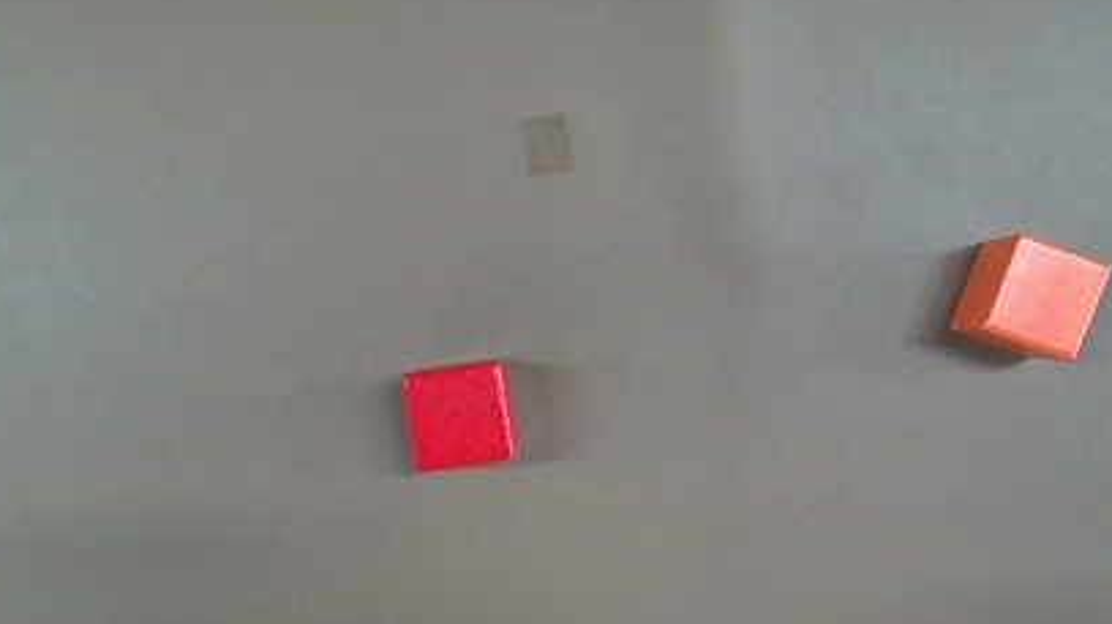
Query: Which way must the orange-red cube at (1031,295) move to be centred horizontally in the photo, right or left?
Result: left
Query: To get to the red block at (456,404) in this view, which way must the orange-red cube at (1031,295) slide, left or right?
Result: left
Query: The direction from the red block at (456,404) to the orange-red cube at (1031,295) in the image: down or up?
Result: up
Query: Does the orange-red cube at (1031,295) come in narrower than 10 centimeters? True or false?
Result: true
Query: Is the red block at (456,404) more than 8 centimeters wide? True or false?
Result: false
